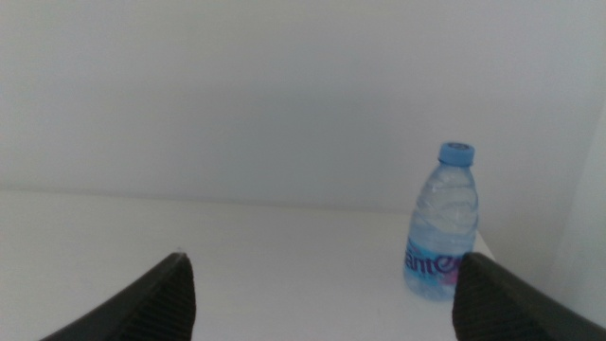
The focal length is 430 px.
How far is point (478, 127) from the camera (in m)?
0.58
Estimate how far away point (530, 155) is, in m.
0.59
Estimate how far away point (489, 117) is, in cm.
57.2
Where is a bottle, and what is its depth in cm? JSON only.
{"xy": [442, 224], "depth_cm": 41.8}
